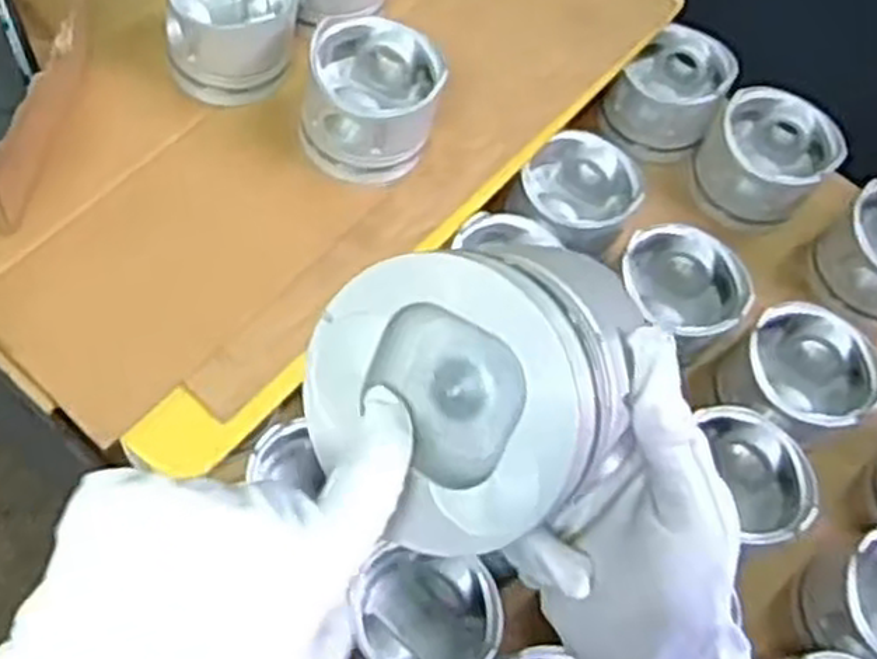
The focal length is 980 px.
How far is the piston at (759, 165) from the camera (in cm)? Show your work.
Opposite edges: (809, 102), (722, 218)
True span ≈ 13.3 cm
Apparent span = √((809 − 722)² + (218 − 102)²) = 145 px
Distance = focal length × true span ÷ apparent span = 980 × 13.3 ÷ 145 = 89.9 cm
